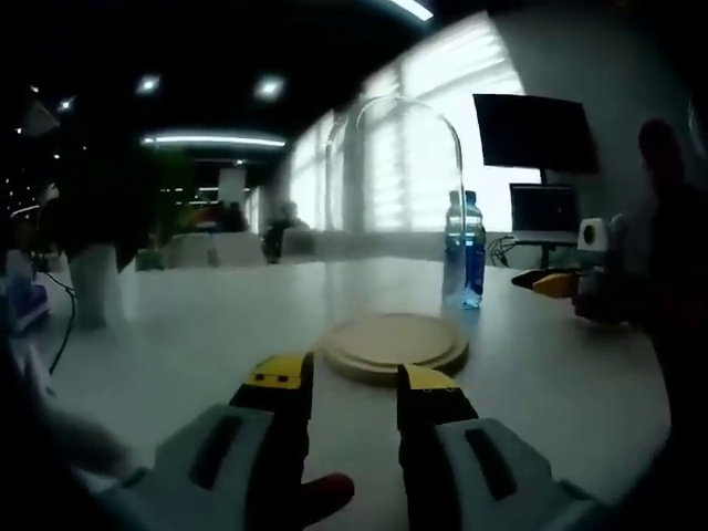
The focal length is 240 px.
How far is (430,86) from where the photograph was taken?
1.548 metres

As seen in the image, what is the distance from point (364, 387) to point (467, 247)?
302 mm

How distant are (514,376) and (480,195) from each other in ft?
4.935

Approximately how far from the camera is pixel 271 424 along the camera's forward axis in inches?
2.27

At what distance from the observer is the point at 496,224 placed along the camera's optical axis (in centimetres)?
134.7

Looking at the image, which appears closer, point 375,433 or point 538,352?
point 375,433

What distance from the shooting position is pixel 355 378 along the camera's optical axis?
0.211 metres

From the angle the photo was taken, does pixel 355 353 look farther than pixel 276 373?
Yes

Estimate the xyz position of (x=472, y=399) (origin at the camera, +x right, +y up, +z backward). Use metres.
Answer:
(0.098, -0.122, -0.163)

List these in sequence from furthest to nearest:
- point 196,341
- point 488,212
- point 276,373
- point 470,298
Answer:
point 488,212
point 470,298
point 196,341
point 276,373

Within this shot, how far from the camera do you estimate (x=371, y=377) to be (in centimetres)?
20.1

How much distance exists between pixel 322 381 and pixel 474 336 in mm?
211

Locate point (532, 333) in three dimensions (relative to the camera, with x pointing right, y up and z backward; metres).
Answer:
(0.253, -0.108, -0.267)

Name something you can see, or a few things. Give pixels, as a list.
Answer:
- potted plant [94,238]

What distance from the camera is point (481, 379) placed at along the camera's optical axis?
19.1 cm

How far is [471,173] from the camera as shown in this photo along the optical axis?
144.0 cm

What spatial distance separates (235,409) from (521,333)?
0.357 meters

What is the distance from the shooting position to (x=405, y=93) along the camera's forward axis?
5.817 feet
